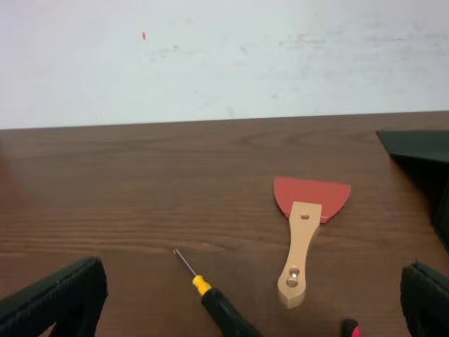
Q1. Discarding the one that sits higher in the picture, which of the screwdriver near (229, 321) or the orange-bladed scraper near (311, 199) is kept?
A1. the screwdriver

Q2. Which side of the screwdriver near (229, 321), left or right from the camera's view, is farther from the orange-bladed scraper near (311, 199) for a hand to reach in?
A2. left

Q3. Starting from the centre of the picture, which direction leads away from the orange-bladed scraper near (311, 199), left or right?
A3. left

Q4. If you index the photo as a matrix with rows counted from the top, does the orange-bladed scraper near (311, 199) sit in a later row than the screwdriver near (229, 321)?
A4. no

